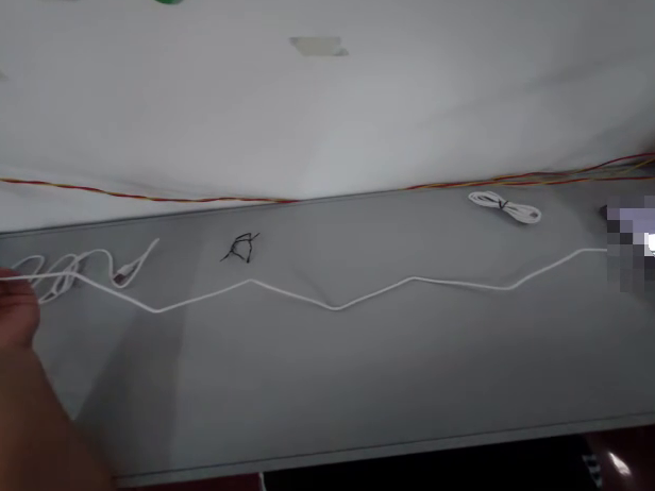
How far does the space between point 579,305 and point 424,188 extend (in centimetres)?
28.5

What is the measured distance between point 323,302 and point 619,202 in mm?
462

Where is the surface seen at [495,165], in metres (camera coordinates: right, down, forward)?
(0.255, -0.162, 0.490)

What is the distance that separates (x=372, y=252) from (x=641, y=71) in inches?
17.25

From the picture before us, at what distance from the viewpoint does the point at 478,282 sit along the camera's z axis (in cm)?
39.3

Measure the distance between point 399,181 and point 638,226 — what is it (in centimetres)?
31.7

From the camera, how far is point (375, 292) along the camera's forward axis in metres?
0.406

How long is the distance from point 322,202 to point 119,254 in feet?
0.992

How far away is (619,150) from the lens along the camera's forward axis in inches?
17.98

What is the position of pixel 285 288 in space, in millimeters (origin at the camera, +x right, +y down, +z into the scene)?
(-50, 67, 422)

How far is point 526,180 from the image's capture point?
19.11 inches

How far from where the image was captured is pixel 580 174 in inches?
18.71

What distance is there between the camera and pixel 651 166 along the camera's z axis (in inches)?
19.25

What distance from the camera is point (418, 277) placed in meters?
0.410

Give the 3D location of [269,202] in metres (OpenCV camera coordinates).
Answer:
(-0.088, -0.089, 0.526)

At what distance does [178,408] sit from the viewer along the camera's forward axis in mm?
363

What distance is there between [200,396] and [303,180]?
0.355 metres

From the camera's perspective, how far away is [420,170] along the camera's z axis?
0.491 m
